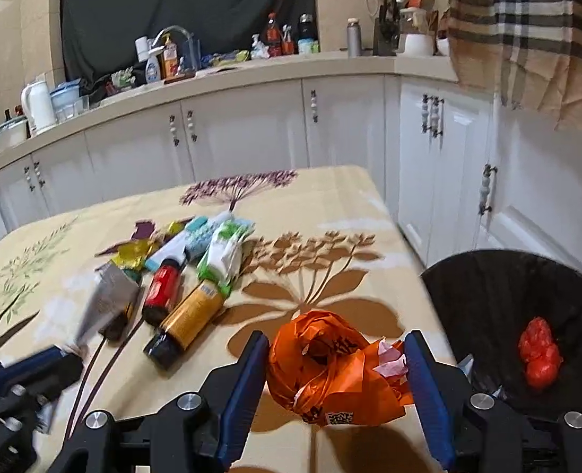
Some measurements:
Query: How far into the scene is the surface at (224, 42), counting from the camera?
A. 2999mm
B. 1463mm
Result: B. 1463mm
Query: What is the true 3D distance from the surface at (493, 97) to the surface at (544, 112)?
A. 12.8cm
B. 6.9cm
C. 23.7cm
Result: C. 23.7cm
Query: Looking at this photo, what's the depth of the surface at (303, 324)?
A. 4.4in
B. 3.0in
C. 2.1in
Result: A. 4.4in
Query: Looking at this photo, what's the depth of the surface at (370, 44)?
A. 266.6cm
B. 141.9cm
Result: B. 141.9cm
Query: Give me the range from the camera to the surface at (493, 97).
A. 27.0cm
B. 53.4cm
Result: B. 53.4cm
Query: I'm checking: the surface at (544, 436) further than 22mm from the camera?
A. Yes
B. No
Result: A. Yes
